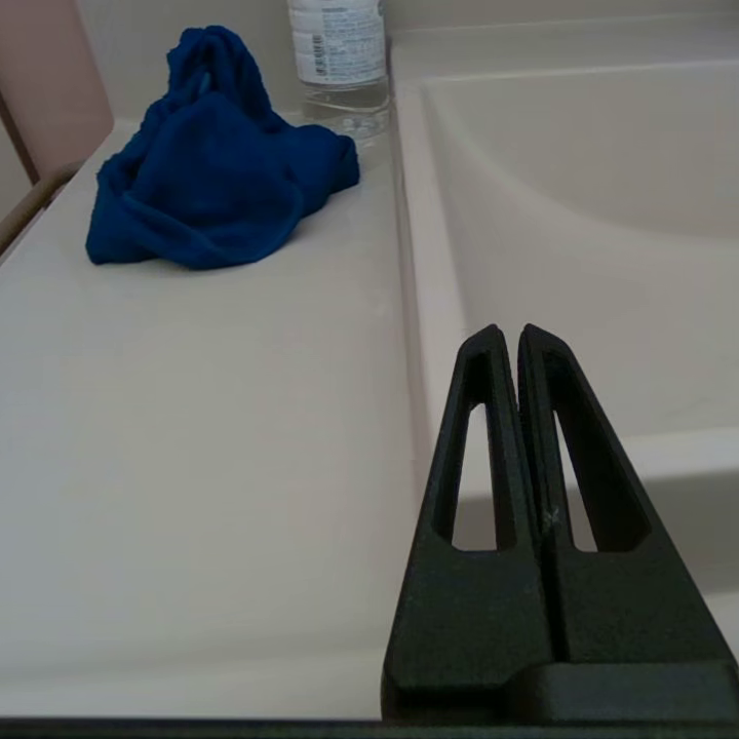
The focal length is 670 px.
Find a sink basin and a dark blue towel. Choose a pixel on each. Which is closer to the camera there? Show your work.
Sink basin: pixel (645, 211), depth ≈ 46.4 cm
Dark blue towel: pixel (221, 172), depth ≈ 34.8 cm
Depths: 34.8 < 46.4
Closer to the camera: dark blue towel
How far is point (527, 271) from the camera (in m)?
0.411
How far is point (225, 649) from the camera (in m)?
0.192
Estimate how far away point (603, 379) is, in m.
0.361
